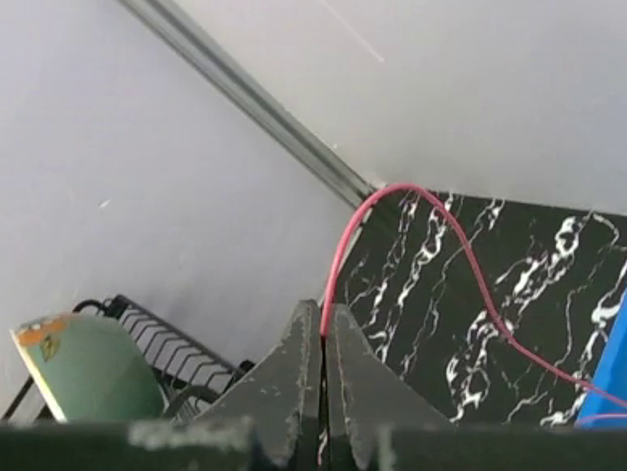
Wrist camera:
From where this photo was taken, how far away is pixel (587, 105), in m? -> 0.454 m.
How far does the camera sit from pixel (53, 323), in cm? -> 49.7 cm.
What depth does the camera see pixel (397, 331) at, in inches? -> 26.9 in.
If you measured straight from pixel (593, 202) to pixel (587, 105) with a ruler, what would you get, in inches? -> 6.2 in.
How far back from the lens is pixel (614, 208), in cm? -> 57.6 cm.
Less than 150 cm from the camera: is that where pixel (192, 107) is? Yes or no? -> Yes.
